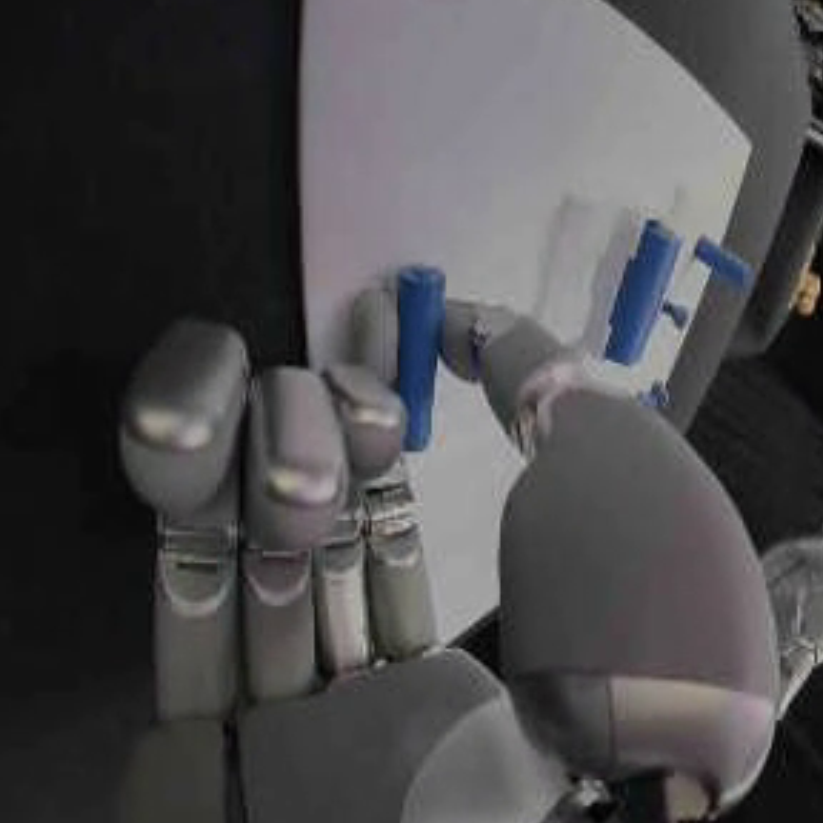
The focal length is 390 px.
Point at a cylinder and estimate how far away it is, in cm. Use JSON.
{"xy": [638, 290], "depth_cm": 16.6}
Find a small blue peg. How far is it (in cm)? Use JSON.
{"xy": [421, 350], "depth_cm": 11.9}
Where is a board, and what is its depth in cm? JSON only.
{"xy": [504, 67], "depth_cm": 9.8}
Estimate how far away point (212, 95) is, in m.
0.065
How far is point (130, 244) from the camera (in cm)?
7.0
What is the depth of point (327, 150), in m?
0.085
